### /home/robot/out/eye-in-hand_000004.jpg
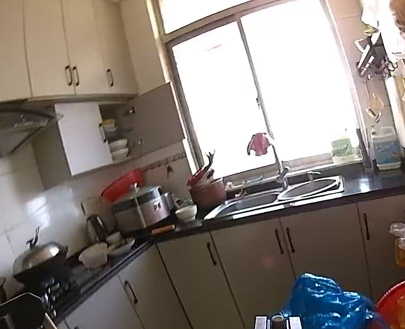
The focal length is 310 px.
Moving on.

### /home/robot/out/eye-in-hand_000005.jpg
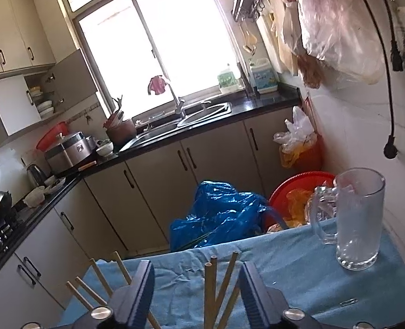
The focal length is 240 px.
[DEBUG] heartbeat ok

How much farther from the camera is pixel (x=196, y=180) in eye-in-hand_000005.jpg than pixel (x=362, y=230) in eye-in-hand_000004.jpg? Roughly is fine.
0.2 m
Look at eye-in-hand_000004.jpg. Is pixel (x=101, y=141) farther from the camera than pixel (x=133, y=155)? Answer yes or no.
no
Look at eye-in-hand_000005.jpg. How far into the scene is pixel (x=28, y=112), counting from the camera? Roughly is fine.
~1.4 m
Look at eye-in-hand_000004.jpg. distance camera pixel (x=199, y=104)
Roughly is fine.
~2.2 m
